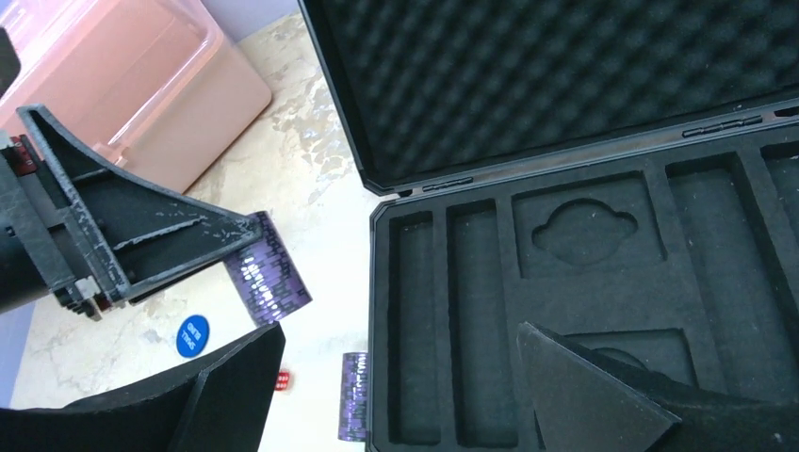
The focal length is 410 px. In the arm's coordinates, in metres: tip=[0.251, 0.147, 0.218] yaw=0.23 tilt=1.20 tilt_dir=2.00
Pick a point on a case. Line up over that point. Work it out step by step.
Case: pixel (575, 132)
Spot straight below the gripper: (505, 368)
Offset right in the image ≈ 0.072 m
Offset up in the image ≈ 0.165 m
Image right, in the arm's axes = (cos(yaw), sin(yaw)) = (cos(0.23), sin(0.23)) = (0.974, 0.228)
Image up, in the arm's axes = (-sin(yaw), cos(yaw)) = (-0.228, 0.974)
Move = offset right × image right + offset up × image up = 0.072 × (0.974, 0.228) + 0.165 × (-0.228, 0.974) = (0.033, 0.177) m
Goal = tip + move = (0.251, 0.147) + (0.033, 0.177) = (0.284, 0.324) m
Distance to move = √(0.033² + 0.177²) = 0.180 m
Already lined up (within 0.02 m)? 0.180 ≥ 0.02, so no
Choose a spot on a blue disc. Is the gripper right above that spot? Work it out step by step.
Blue disc: pixel (192, 333)
Spot straight below the gripper: (505, 368)
Offset right in the image ≈ -0.367 m
Offset up in the image ≈ 0.058 m
Image right, in the arm's axes = (cos(yaw), sin(yaw)) = (cos(0.23), sin(0.23)) = (0.974, 0.228)
Image up, in the arm's axes = (-sin(yaw), cos(yaw)) = (-0.228, 0.974)
Move = offset right × image right + offset up × image up = -0.367 × (0.974, 0.228) + 0.058 × (-0.228, 0.974) = (-0.371, -0.027) m
Goal = tip + move = (0.251, 0.147) + (-0.371, -0.027) = (-0.120, 0.120) m
Distance to move = √((-0.371)² + (-0.027)²) = 0.372 m
Lined up (within 0.02 m)? 0.372 ≥ 0.02, so no
